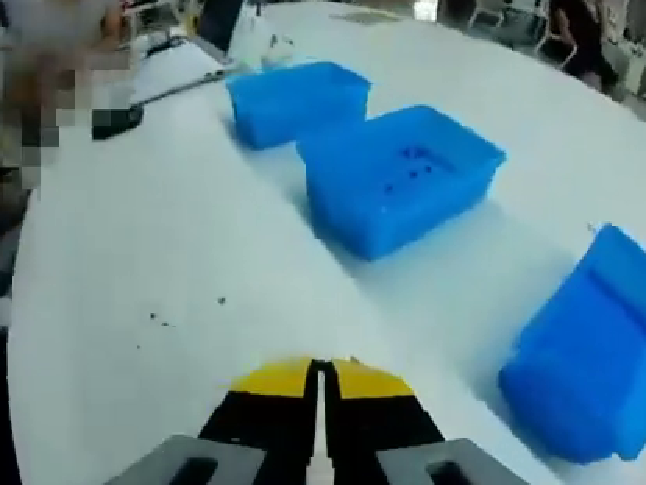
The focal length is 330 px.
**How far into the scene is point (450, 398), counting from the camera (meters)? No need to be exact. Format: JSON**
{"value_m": 0.19}

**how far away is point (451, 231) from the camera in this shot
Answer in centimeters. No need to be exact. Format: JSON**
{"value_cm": 29}

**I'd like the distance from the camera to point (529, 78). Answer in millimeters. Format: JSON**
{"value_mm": 592}

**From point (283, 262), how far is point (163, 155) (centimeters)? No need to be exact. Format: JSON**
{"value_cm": 24}

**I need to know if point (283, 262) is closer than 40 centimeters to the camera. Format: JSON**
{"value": true}

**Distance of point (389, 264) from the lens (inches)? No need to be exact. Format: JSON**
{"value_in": 10}

